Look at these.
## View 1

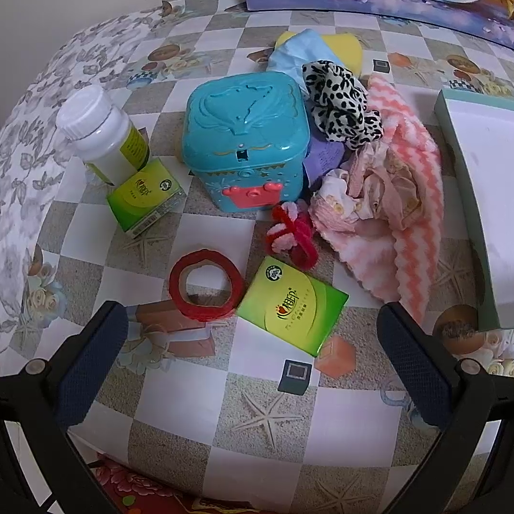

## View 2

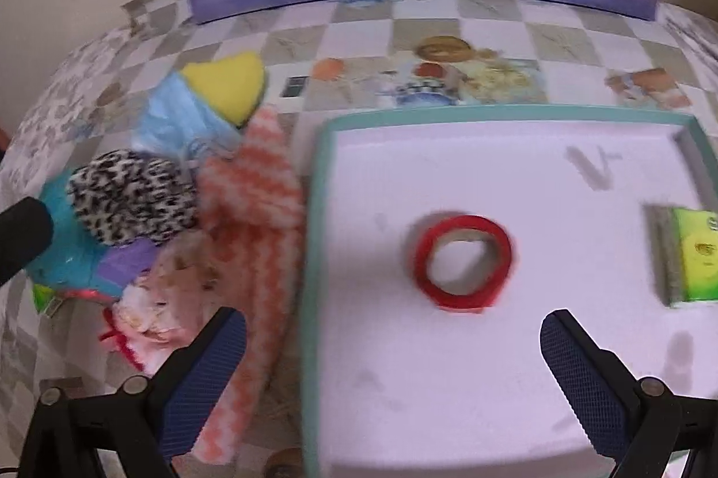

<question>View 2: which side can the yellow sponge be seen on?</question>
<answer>Left.</answer>
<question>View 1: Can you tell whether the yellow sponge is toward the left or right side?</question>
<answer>Right.</answer>
